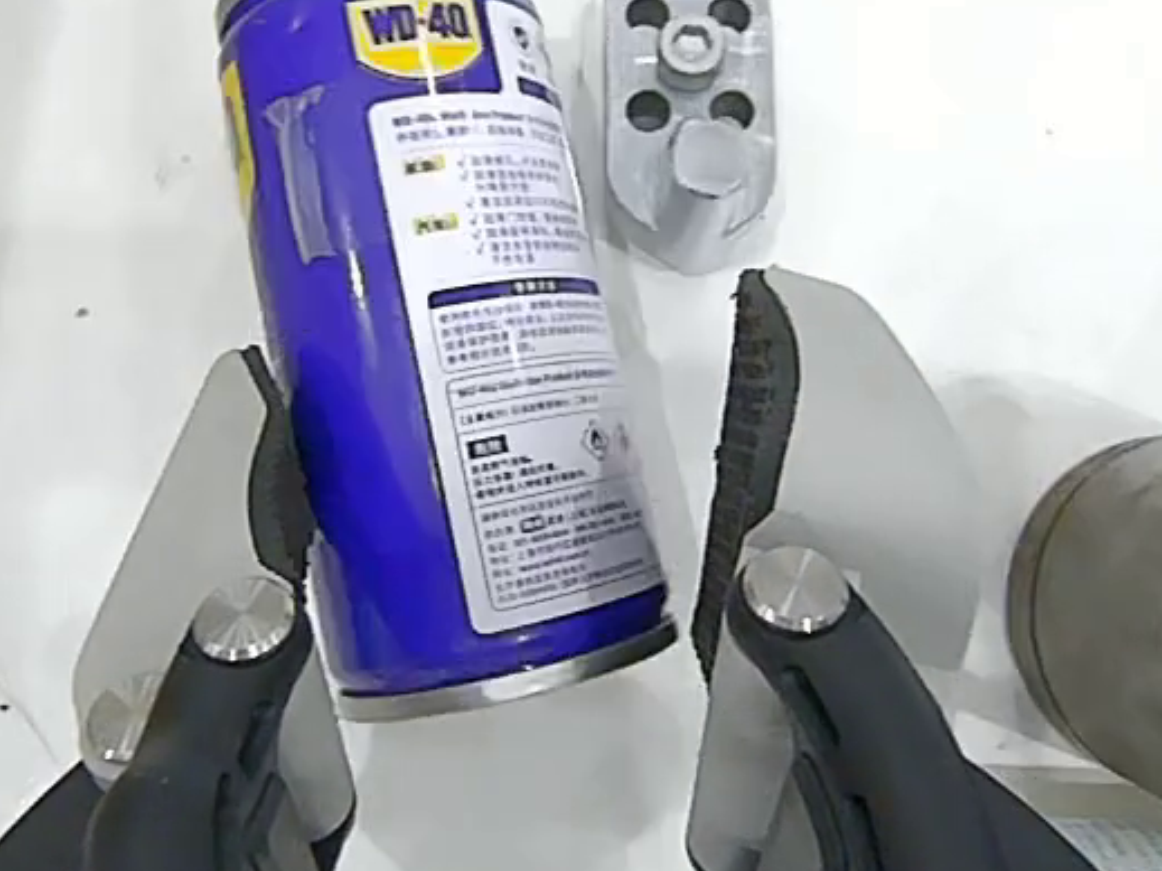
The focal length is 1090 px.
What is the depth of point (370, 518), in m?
0.096
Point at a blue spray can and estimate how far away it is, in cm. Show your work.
Location: (435, 312)
Edge pixels: (269, 336), (593, 268)
Span in the image = sqrt((593 - 269)^2 + (336 - 268)^2) = 331 px
Real span: about 3.5 cm
Depth = focal length * real span / span in the image = 1090 * 3.5 / 331 = 11.5 cm
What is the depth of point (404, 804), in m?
0.159
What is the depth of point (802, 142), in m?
0.171
